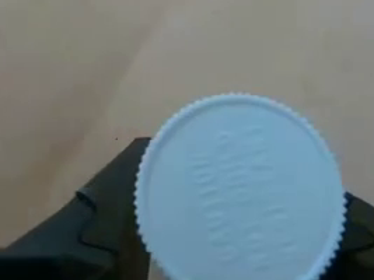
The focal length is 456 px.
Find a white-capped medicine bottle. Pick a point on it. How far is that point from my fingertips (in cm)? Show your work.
Where the fingertips would meet: pixel (208, 161), depth: about 11.0 cm
White-capped medicine bottle: pixel (237, 198), depth: about 6.0 cm
Forward = object depth - fingertip depth = 6.0 - 11.0 = -5.0 cm
Right of the fingertips: about -0.1 cm
Down from the fingertips: about -0.4 cm
Total distance = sqrt(forward^2 + right^2 + down^2) = sqrt((-5.0)^2 + (-0.1)^2 + (-0.4)^2) = 5.0 cm
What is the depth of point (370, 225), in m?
0.065
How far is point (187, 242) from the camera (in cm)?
5.8
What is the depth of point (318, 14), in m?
0.145
